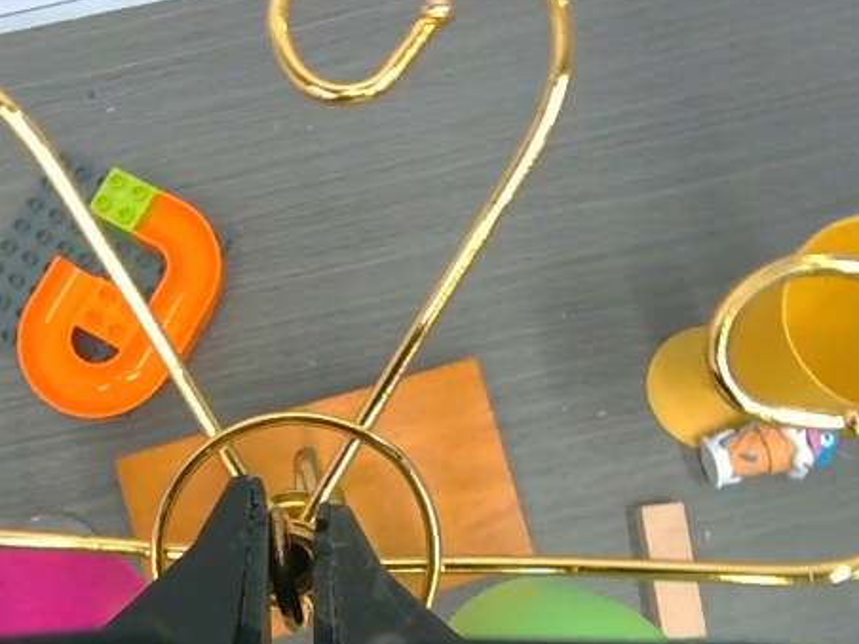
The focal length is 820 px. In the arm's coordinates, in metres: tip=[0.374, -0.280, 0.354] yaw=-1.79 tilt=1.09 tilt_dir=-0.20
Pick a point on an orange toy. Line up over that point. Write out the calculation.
Orange toy: at (92, 390)
Going straight down, the gripper lands at: (327, 571)
Gap right in the picture ≈ -0.137 m
Gap up in the picture ≈ 0.103 m
Picture right, in the arm's axes = (cos(yaw), sin(yaw)) = (cos(-1.79), sin(-1.79)) = (-0.217, -0.976)
Picture up, in the arm's axes = (-sin(yaw), cos(yaw)) = (0.976, -0.217)
Move = gap right × picture right + gap up × picture up = -0.137 × (-0.217, -0.976) + 0.103 × (0.976, -0.217) = (0.130, 0.111) m
Target = tip + move = (0.374, -0.280) + (0.130, 0.111) = (0.504, -0.169) m
Distance to move = √(0.130² + 0.111²) = 0.171 m
Lined up already (within 0.02 m)? 0.171 ≥ 0.02, so no
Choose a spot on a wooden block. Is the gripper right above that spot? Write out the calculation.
Wooden block: at (673, 605)
Going straight down, the gripper lands at: (327, 571)
Gap right in the picture ≈ 0.193 m
Gap up in the picture ≈ -0.020 m
Picture right, in the arm's axes = (cos(yaw), sin(yaw)) = (cos(-1.79), sin(-1.79)) = (-0.217, -0.976)
Picture up, in the arm's axes = (-sin(yaw), cos(yaw)) = (0.976, -0.217)
Move = gap right × picture right + gap up × picture up = 0.193 × (-0.217, -0.976) + (-0.020) × (0.976, -0.217) = (-0.061, -0.184) m
Target = tip + move = (0.374, -0.280) + (-0.061, -0.184) = (0.313, -0.464) m
Distance to move = √((-0.061)² + (-0.184)²) = 0.194 m
Lined up (within 0.02 m)? 0.194 ≥ 0.02, so no
